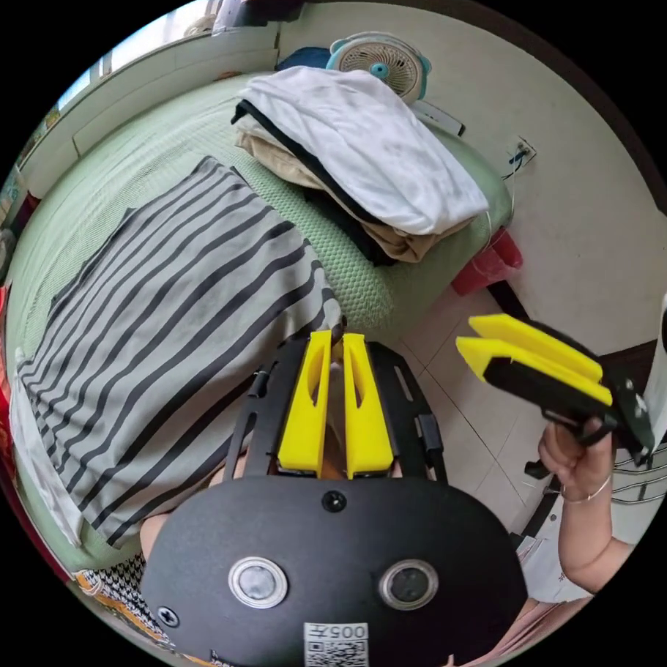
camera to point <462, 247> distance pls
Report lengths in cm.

43.5 cm

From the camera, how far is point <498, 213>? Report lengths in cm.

51.7 cm

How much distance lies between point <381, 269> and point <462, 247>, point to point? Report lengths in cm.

29.1 cm

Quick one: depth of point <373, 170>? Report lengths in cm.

20.2 cm

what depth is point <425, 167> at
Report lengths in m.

0.241 m

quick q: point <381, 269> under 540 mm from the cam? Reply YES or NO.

YES

